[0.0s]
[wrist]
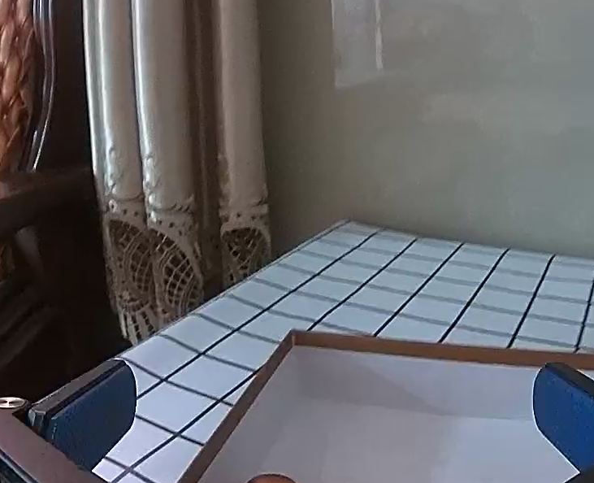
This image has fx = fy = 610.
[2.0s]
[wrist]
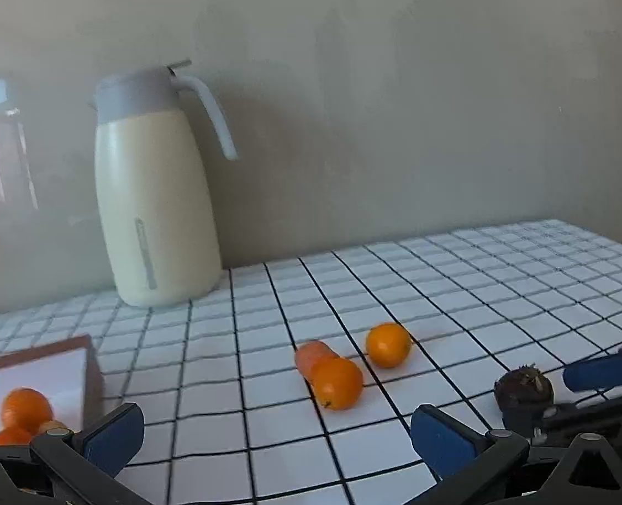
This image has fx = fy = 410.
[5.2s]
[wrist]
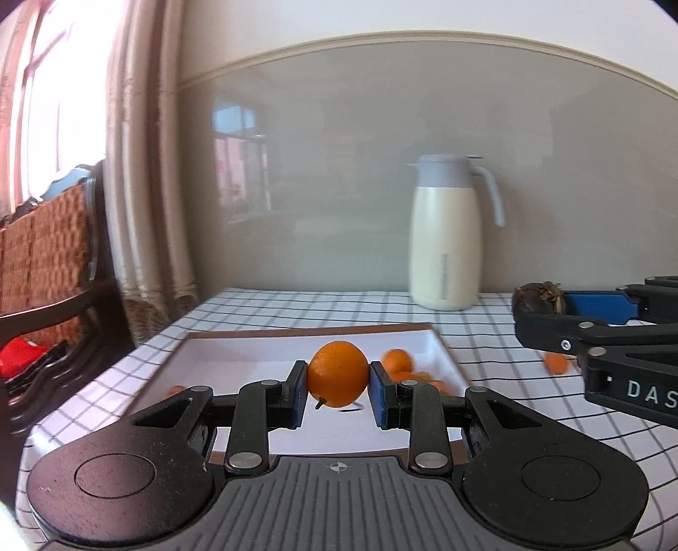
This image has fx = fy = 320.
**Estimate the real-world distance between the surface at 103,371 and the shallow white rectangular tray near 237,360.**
about 54.7 cm

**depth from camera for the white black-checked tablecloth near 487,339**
about 43.8 cm

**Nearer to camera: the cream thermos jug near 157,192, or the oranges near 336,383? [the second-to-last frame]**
the oranges

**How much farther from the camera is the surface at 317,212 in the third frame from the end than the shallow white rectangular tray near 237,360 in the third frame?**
31.6 cm

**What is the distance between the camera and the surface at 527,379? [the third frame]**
about 33.2 cm

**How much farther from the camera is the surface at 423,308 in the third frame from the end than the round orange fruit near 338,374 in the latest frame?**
33.5 cm

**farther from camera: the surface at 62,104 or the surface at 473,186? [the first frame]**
the surface at 62,104

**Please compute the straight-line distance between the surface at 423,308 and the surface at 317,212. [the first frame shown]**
about 27.7 cm

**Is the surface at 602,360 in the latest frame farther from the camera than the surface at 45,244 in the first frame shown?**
no

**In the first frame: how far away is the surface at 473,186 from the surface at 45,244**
about 51.0 cm

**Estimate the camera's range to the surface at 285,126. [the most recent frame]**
about 61.6 cm

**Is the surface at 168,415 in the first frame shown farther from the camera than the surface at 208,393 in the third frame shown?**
yes

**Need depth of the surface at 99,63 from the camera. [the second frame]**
about 46.8 cm

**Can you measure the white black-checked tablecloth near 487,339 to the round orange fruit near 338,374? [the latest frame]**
about 37.5 cm

